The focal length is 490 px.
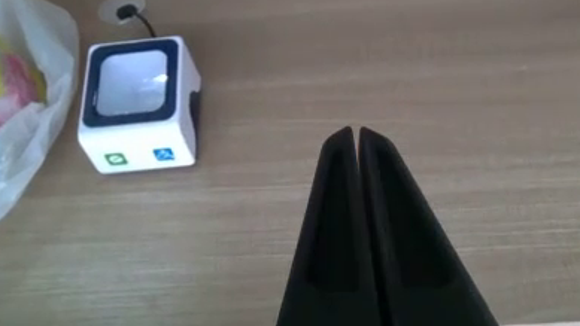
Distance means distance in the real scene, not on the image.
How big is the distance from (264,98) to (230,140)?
0.058 m

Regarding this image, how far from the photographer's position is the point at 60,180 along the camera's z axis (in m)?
0.462

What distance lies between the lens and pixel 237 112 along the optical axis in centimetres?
48.8

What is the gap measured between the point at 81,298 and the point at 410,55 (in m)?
0.386

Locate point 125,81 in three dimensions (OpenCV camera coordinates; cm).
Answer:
(-14.7, -7.4, 44.6)

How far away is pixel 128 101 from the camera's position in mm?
436

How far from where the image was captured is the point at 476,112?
1.524ft

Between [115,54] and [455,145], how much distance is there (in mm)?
327

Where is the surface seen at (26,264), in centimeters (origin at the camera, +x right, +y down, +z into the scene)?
(-22.3, 8.6, 42.0)

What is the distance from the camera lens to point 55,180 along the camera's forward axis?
463mm

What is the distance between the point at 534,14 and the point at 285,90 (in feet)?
0.946

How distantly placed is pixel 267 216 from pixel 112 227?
0.136 m

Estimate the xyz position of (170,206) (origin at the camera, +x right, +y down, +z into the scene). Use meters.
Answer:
(-0.105, 0.038, 0.439)

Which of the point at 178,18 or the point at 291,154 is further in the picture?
the point at 178,18

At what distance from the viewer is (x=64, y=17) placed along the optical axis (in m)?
0.575

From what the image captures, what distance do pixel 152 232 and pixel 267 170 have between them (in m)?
0.114

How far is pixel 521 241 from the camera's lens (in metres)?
0.399

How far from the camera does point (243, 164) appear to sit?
456mm

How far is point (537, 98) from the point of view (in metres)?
0.467

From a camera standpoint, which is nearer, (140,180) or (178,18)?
(140,180)
